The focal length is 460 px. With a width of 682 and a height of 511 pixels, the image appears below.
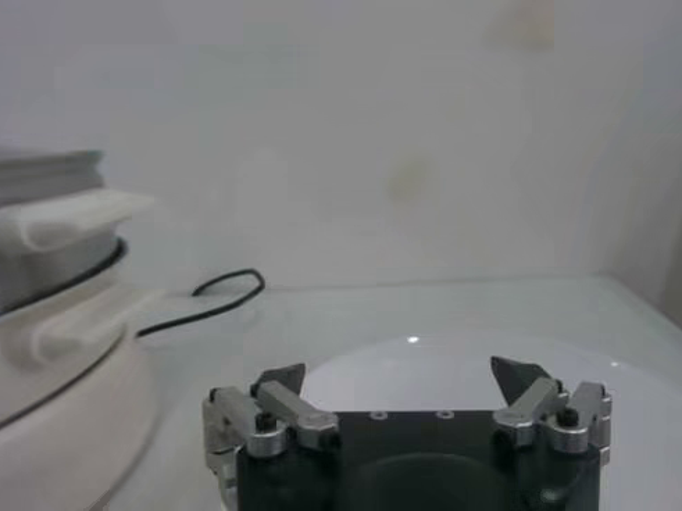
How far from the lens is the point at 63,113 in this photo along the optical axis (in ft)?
2.008

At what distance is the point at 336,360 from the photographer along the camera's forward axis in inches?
15.71

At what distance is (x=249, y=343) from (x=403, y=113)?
33.0 cm

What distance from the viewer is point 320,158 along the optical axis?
59.2 centimetres

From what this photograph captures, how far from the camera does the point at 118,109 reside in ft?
1.975

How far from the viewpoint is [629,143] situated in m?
0.545

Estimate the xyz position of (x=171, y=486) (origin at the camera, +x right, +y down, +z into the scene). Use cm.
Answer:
(-11.8, 16.2, 32.5)

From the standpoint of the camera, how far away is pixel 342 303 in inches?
23.22

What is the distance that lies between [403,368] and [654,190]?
0.429m

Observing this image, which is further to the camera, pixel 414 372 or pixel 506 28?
pixel 506 28

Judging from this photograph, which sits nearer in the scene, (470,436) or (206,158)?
(470,436)

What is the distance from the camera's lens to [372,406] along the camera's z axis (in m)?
0.363

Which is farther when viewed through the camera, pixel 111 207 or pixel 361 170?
pixel 361 170

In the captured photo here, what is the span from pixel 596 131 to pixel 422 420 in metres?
0.530

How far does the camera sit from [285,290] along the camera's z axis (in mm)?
651

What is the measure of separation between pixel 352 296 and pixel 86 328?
38.2cm

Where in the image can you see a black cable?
(231, 307)

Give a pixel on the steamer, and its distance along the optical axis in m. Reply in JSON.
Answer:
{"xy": [2, 236], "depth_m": 0.238}

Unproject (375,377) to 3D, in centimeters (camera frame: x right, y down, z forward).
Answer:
(3.0, 10.5, 39.1)
